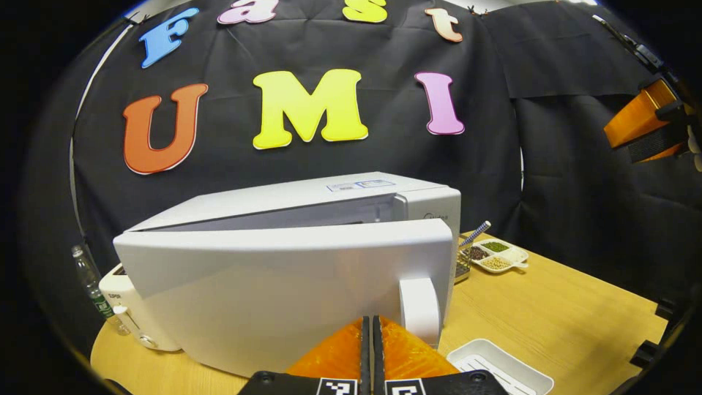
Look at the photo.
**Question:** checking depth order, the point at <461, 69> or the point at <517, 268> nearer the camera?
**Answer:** The point at <517, 268>.

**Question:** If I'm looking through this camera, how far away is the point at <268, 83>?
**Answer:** 0.610 m.

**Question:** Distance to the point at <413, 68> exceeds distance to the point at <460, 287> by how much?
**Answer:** 0.315 m.

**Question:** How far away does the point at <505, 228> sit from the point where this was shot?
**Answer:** 0.768 m.

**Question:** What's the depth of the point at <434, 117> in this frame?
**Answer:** 0.725 m.

